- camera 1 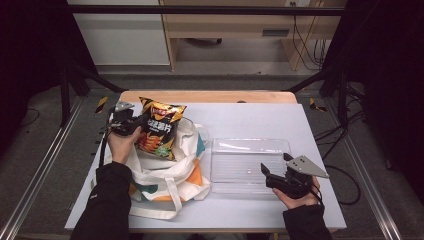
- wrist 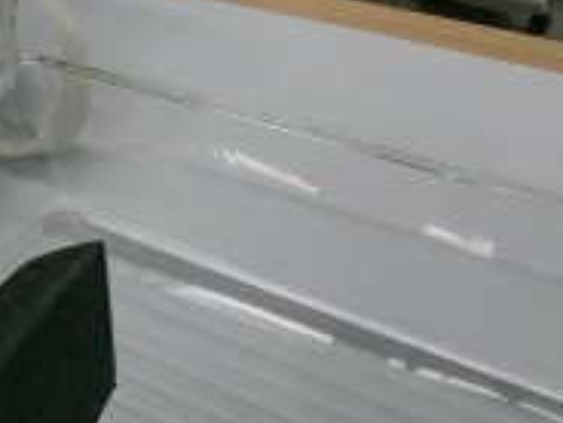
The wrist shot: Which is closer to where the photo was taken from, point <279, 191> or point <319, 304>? point <319, 304>
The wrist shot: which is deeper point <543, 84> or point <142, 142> point <543, 84>
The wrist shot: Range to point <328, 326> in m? 0.255
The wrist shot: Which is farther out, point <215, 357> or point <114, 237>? point <114, 237>
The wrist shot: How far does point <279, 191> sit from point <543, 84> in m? 0.193
